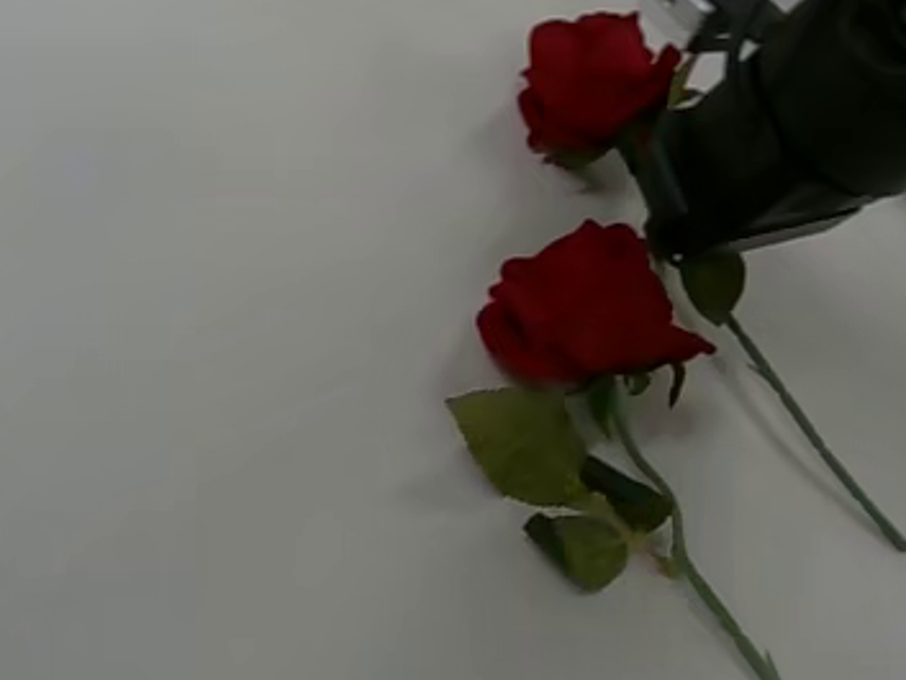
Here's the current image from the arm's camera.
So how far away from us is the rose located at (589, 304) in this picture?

41.3 centimeters

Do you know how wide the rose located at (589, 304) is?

7.8 centimeters

